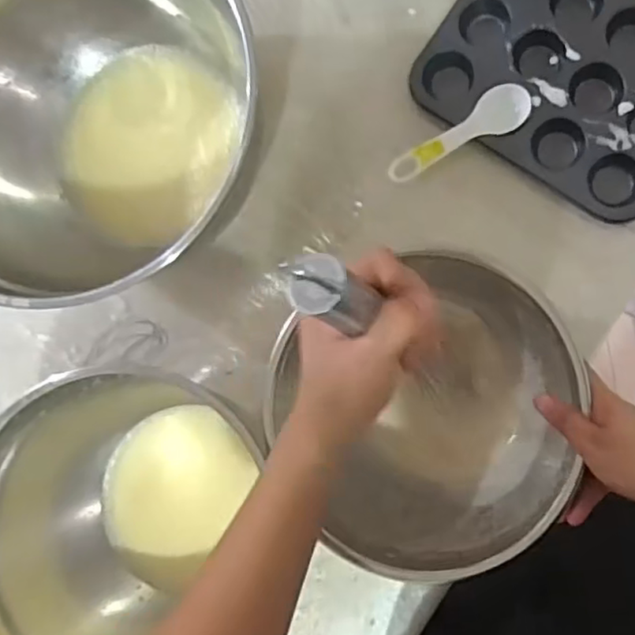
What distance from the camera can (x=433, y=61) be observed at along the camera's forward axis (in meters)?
0.553

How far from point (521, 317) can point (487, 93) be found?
0.203 metres

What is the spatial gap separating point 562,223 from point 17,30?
476 mm

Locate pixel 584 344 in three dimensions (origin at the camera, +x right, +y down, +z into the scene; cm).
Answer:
(24.4, 2.3, 53.0)

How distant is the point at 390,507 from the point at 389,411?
0.280 feet

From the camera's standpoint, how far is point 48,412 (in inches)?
21.61

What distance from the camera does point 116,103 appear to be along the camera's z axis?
2.147 ft

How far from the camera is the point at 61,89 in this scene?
0.652 meters

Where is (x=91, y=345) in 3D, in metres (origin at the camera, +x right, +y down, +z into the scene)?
(-0.212, 0.024, 0.679)

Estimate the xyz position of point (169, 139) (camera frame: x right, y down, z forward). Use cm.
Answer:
(-13.4, -17.7, 63.8)

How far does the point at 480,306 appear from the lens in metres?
0.522

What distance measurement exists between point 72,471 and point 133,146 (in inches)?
12.04

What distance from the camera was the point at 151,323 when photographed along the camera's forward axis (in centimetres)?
62.8

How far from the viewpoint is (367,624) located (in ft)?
1.916

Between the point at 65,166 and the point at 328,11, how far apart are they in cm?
30.3

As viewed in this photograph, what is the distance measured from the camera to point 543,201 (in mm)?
531

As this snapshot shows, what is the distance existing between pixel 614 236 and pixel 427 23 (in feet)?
0.900

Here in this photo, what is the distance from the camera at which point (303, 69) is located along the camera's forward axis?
2.016ft
